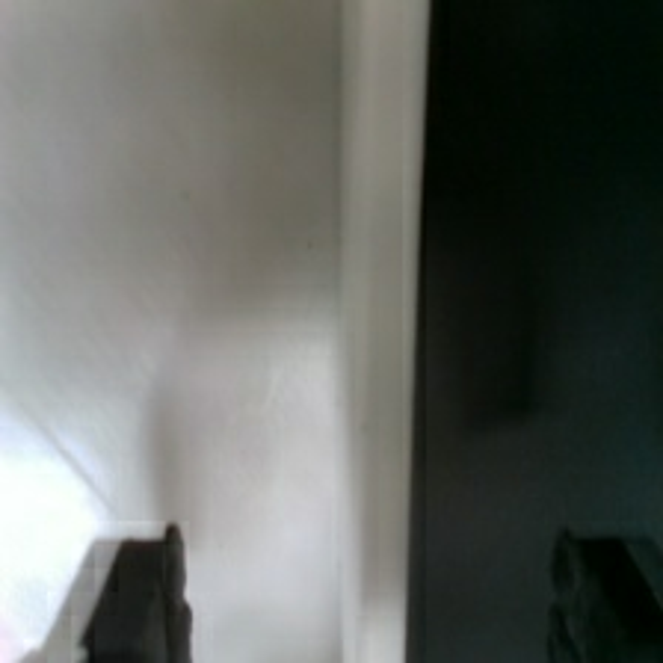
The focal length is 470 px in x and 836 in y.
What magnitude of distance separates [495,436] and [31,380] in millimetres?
91

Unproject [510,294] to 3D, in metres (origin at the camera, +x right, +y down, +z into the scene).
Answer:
(0.035, -0.004, 0.094)

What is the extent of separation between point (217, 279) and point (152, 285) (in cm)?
1.1

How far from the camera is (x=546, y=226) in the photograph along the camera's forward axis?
0.09 m

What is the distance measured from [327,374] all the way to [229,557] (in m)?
0.03

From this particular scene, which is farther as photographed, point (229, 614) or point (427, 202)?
point (229, 614)

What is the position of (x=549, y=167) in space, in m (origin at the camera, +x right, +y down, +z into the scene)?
(0.040, -0.017, 0.089)

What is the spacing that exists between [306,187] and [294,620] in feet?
0.18

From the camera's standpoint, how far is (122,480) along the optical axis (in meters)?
0.09

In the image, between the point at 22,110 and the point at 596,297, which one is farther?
the point at 596,297

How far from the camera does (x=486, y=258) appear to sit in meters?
0.09

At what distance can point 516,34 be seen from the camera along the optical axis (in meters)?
0.08

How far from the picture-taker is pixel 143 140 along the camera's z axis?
7.8 centimetres

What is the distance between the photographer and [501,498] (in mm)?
104

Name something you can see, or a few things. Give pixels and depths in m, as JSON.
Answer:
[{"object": "black table", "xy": [534, 297], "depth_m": 0.094}]

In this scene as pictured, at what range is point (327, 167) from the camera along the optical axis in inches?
3.22

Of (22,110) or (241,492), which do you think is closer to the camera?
(22,110)

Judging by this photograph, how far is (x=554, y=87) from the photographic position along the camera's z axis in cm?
8.6
